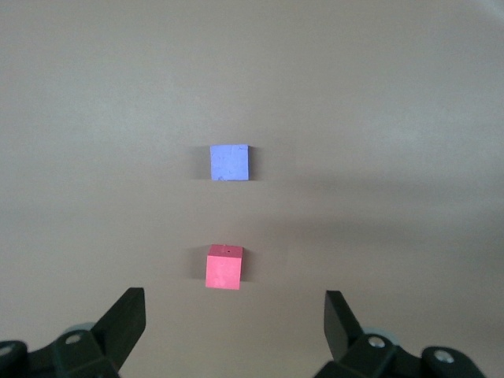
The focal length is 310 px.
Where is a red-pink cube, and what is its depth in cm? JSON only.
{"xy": [224, 267], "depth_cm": 53.2}
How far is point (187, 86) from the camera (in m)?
0.542
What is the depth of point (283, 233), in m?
0.585
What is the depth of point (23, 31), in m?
0.525
